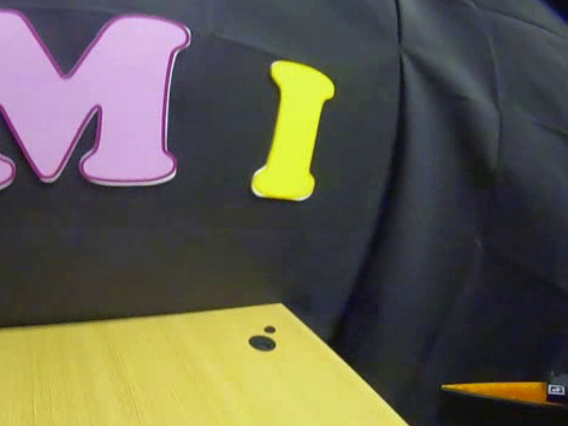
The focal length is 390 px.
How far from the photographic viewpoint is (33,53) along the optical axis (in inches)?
14.35

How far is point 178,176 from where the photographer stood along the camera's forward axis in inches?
21.83

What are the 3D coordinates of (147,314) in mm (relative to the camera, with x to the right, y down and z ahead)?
(-236, 201, 628)

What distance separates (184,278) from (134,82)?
0.38 meters

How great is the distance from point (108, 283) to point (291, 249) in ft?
1.15

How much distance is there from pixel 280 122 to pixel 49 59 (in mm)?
354

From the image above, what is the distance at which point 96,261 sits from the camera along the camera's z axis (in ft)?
1.75

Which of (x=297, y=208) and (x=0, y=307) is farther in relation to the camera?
(x=297, y=208)

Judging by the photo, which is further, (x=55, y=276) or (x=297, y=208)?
(x=297, y=208)

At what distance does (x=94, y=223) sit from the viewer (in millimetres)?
506

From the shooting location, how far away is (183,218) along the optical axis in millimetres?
591

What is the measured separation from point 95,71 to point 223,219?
1.078 feet

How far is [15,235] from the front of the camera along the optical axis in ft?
1.45

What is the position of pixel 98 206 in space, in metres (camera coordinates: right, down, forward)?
(-0.254, -0.016, 0.500)

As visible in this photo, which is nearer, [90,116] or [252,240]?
[90,116]

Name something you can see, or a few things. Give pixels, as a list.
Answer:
- table (108, 391)

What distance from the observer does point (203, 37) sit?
494 millimetres

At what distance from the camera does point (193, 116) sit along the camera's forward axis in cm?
53.3
